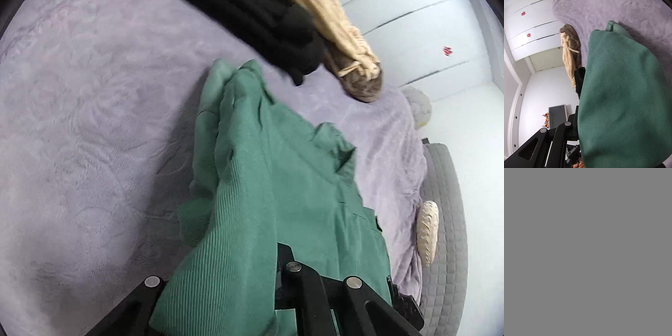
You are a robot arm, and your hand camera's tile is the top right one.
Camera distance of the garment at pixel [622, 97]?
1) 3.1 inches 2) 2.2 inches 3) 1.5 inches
1) 3.1 inches
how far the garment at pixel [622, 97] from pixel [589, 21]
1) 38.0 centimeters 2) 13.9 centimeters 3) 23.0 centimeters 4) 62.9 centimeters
1) 38.0 centimeters
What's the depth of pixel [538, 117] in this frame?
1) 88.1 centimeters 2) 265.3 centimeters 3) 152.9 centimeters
3) 152.9 centimeters
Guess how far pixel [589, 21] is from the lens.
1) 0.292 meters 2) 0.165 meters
1) 0.292 meters
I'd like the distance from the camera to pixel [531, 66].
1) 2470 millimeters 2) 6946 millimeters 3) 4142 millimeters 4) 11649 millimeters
1) 2470 millimeters
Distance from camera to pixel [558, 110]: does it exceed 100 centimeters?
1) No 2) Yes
2) Yes
